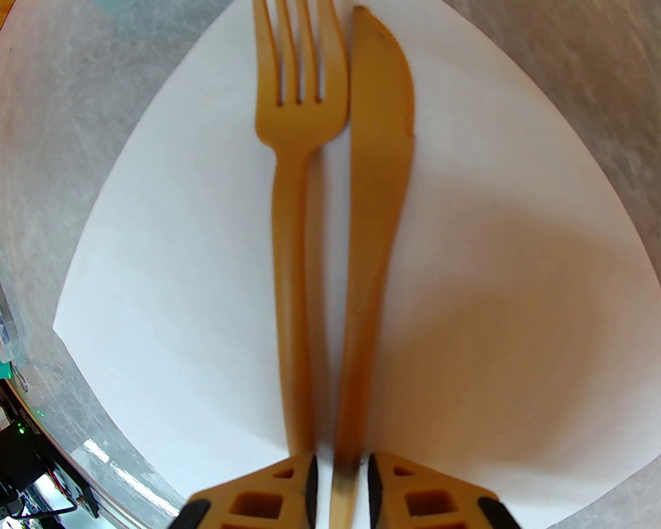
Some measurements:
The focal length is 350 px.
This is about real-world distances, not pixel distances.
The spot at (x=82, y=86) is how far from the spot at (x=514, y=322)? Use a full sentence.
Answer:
The distance separating the spot at (x=514, y=322) and the spot at (x=82, y=86) is roughly 177 millimetres.
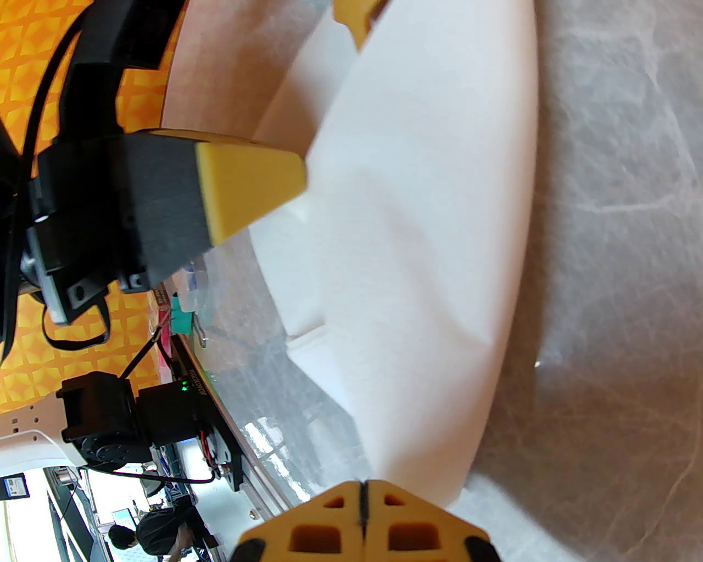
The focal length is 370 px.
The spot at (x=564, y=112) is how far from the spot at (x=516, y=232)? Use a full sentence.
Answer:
The distance separating the spot at (x=516, y=232) and the spot at (x=564, y=112) is roughly 31 millimetres.
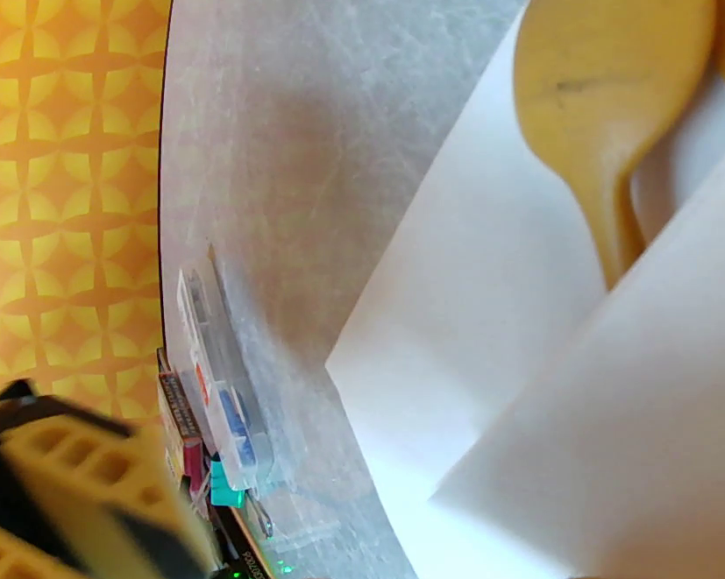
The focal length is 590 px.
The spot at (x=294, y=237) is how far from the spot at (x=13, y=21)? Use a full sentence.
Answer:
The distance separating the spot at (x=13, y=21) and the spot at (x=294, y=237) is roughly 421 millimetres.
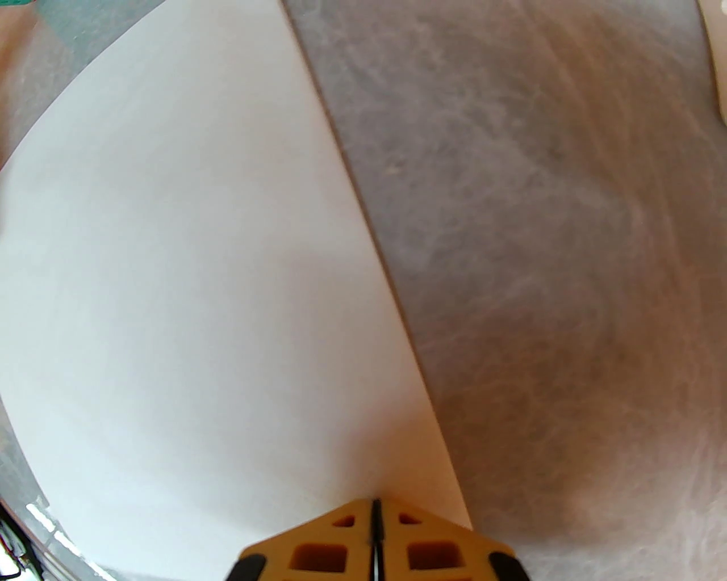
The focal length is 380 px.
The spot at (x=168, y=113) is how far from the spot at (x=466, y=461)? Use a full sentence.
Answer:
The distance separating the spot at (x=466, y=461) and the spot at (x=168, y=113) is roughly 125 millimetres.
